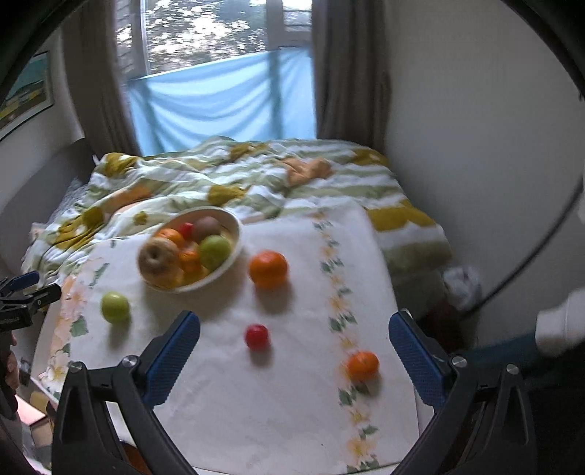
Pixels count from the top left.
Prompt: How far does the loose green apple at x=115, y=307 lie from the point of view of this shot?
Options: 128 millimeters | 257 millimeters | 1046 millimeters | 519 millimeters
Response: 257 millimeters

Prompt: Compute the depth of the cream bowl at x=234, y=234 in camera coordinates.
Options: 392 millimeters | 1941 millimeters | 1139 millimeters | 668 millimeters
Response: 392 millimeters

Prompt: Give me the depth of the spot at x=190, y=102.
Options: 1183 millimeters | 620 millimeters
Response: 1183 millimeters

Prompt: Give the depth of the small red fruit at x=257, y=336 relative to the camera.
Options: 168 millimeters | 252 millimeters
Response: 252 millimeters

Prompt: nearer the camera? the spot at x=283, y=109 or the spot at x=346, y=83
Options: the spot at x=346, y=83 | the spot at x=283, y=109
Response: the spot at x=346, y=83

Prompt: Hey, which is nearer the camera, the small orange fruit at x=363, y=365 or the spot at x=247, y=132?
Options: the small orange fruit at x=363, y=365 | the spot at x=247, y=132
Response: the small orange fruit at x=363, y=365

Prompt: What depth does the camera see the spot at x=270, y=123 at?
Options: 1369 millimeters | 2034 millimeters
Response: 1369 millimeters

